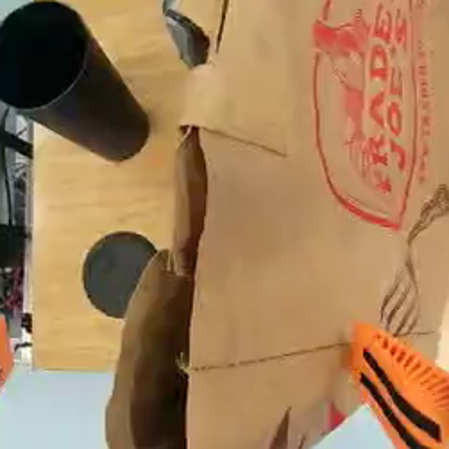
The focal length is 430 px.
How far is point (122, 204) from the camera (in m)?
0.477
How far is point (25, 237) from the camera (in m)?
0.821
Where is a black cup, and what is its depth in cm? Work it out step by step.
Position in the image: (49, 70)
Edge pixels: (10, 15), (107, 157)
Size in pixels = √((107 − 10)² + (157 − 15)²) = 172 px
True size ≈ 15.1 cm
Distance from the camera = focal length × true size / size in pixels = 430 × 15.1 / 172 = 37.8 cm
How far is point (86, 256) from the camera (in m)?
0.480
